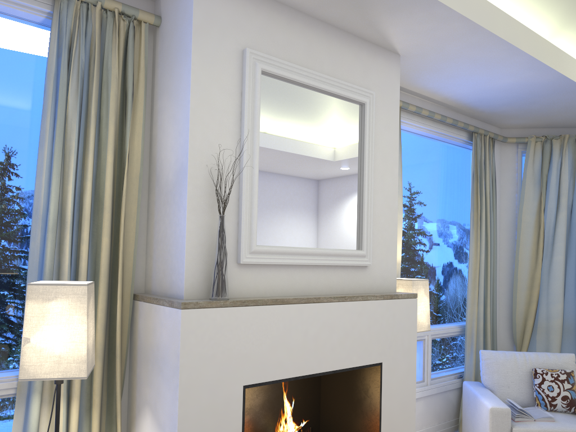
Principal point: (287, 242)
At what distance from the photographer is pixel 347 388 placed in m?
2.78

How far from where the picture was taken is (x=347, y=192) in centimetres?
258

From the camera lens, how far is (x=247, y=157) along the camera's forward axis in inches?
85.2

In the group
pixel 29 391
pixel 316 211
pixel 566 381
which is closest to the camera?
pixel 29 391

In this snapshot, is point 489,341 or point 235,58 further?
point 489,341

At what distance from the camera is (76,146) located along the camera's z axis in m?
2.02

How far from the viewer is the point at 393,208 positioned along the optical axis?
9.27 ft

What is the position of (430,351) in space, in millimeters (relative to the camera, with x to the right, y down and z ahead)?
(1049, 802, 3680)

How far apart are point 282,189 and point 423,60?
134 cm

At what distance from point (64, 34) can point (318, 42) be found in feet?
3.80

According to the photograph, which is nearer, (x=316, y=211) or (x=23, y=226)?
(x=23, y=226)

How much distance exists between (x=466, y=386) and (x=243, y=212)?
2333 mm

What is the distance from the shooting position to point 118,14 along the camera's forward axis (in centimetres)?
215

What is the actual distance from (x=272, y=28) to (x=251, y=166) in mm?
670

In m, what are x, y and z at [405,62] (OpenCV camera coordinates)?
(0.70, -1.08, 2.97)

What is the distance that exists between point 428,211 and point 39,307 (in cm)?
291

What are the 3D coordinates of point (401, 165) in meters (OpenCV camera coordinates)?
(0.76, -0.52, 3.35)

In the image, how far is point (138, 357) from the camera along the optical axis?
216cm

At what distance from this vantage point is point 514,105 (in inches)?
147

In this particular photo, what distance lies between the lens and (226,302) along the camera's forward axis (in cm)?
200

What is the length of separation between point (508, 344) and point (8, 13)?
420 cm

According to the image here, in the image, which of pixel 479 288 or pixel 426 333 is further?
pixel 479 288

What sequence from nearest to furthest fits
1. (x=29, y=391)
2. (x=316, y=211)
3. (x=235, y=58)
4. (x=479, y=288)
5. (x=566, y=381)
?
(x=29, y=391) < (x=235, y=58) < (x=316, y=211) < (x=566, y=381) < (x=479, y=288)
